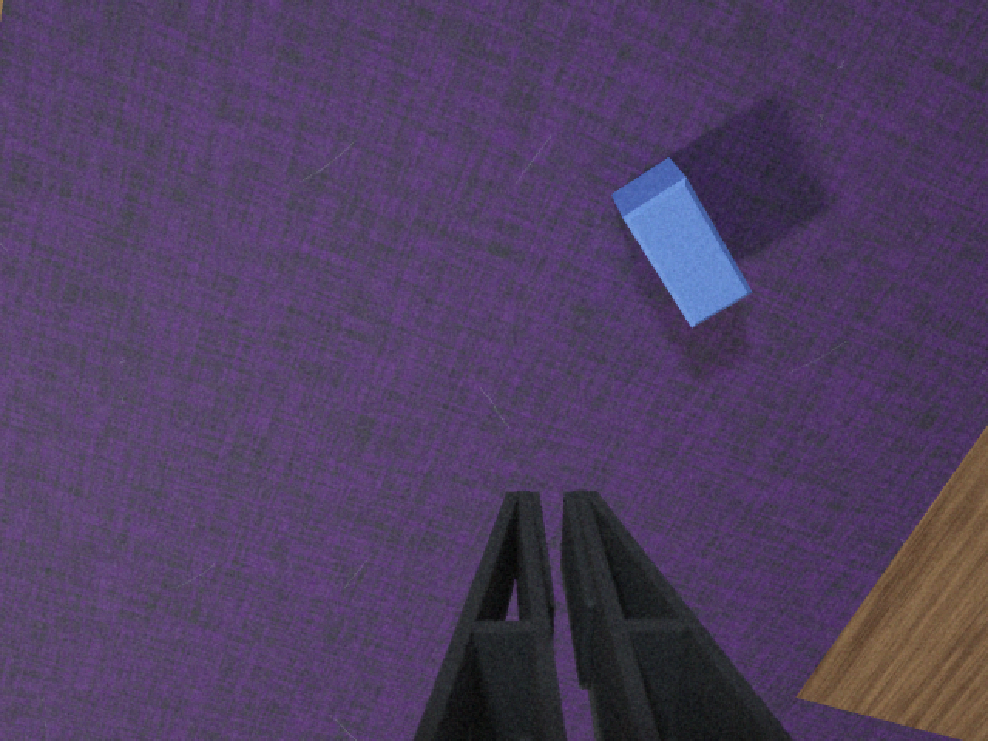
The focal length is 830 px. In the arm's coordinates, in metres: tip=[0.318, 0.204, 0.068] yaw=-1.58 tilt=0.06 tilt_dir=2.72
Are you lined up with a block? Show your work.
Block: at (681, 243)
Going straight down, the gripper lands at: (518, 217)
Offset right in the picture ≈ 0.040 m
Offset up in the picture ≈ 0.001 m
Picture right, in the arm's axes = (cos(yaw), sin(yaw)) = (cos(-1.58), sin(-1.58)) = (-0.009, -1.000)
Picture up, in the arm's axes = (-sin(yaw), cos(yaw)) = (1.000, -0.009)
Move = offset right * picture right + offset up * picture up = 0.040 * (-0.009, -1.000) + 0.001 * (1.000, -0.009) = (0.001, -0.040) m
Target = tip + move = (0.318, 0.204) + (0.001, -0.040) = (0.319, 0.164) m
Length of the move = sqrt(0.001^2 + (-0.040)^2) = 0.040 m
Lined up (within 0.02 m)? 0.040 >= 0.02, so no
